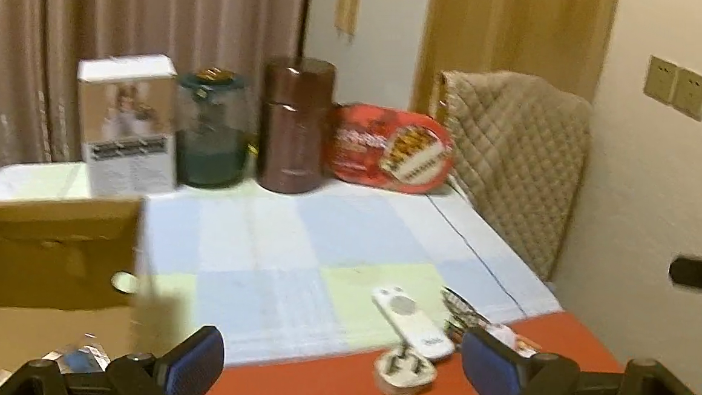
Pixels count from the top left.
Of the green jar @ (210, 129) and the open cardboard box @ (23, 263), the shallower in depth is the open cardboard box.
Of the quilted chair @ (519, 148) and the brown canister @ (295, 123), the shallower in depth is the brown canister.
Of the red tin @ (392, 148) and the white plug @ (404, 375), the shallower in depth is the white plug.
Of the white remote @ (413, 320) and the checked tablecloth @ (307, 251), the shallower in depth is the white remote.
The range from the camera to the white carton @ (129, 123) is 558 mm.
